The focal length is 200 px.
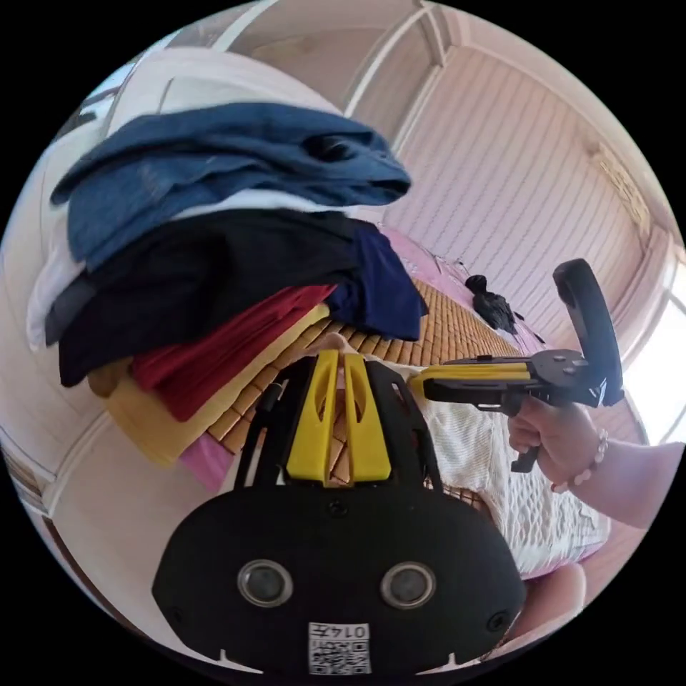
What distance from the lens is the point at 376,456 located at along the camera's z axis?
2.54 inches

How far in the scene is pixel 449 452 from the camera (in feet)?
0.788

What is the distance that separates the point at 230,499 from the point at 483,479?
0.332 m

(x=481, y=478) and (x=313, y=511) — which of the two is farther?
(x=481, y=478)

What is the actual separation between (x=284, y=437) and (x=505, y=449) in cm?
38.4

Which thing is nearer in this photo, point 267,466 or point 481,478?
point 267,466

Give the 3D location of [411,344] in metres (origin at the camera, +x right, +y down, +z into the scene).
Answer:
(0.130, -0.013, 0.384)

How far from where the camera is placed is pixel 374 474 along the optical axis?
59 mm

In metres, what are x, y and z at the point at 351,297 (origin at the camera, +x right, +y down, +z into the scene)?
(0.009, -0.091, 0.337)

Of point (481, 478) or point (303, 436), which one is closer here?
point (303, 436)

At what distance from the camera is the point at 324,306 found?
31.3 centimetres

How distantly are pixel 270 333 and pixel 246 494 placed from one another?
192 mm

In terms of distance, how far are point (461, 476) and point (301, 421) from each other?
0.272 m

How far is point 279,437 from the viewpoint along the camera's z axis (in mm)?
69

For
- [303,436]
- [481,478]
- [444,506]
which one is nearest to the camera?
[444,506]

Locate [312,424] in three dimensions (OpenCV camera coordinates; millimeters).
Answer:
(-13, 29, 75)

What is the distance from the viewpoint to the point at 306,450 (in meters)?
0.066

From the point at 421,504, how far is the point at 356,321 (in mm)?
314

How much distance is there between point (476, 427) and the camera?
0.277 m

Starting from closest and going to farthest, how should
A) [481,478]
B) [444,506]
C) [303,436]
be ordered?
1. [444,506]
2. [303,436]
3. [481,478]

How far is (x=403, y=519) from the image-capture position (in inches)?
1.65

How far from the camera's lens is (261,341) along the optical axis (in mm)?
212

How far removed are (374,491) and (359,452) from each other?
1.8cm
